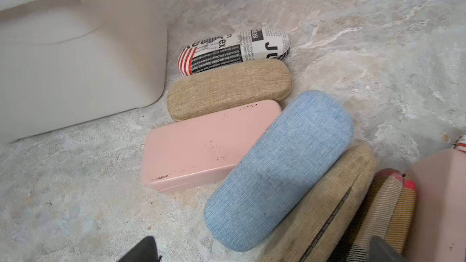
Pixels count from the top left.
<question>If the blue case located at 307,138 stays put, which way does the plaid case located at 384,215 go to reach it, right or left?</question>
<answer>Left.</answer>
<question>Determine whether a 5.7 centimeters forward translation of the gripper moves the fingertips beyond the point level with the blue case located at 307,138.</question>
<answer>No.</answer>
<question>Looking from the plaid case located at 384,215 in the image, is the blue case located at 307,138 up or down?</question>
<answer>Up.</answer>
